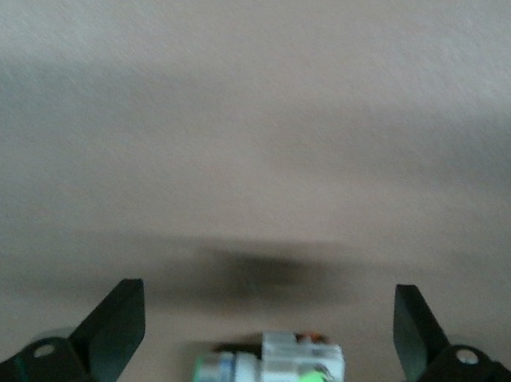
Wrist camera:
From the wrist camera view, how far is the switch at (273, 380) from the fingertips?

31 millimetres

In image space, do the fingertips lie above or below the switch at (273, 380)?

above

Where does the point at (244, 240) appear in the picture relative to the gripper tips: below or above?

above

